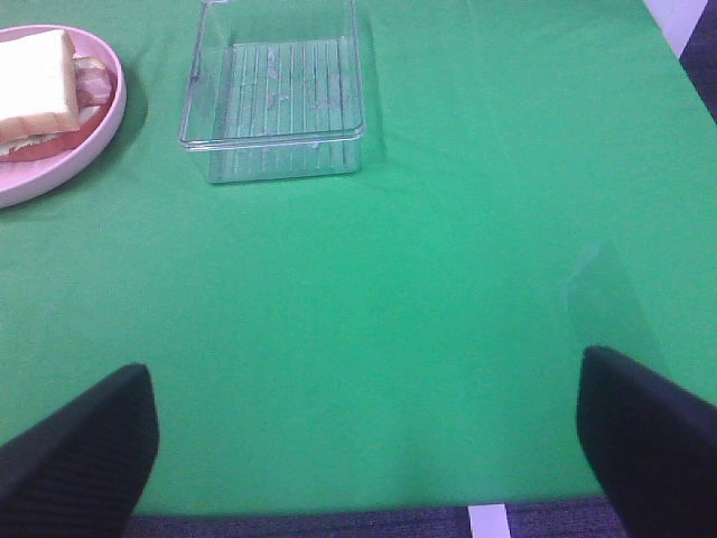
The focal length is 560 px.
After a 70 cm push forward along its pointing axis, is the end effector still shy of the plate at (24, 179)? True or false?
false
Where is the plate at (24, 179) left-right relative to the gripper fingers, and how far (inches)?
left 9.2 in
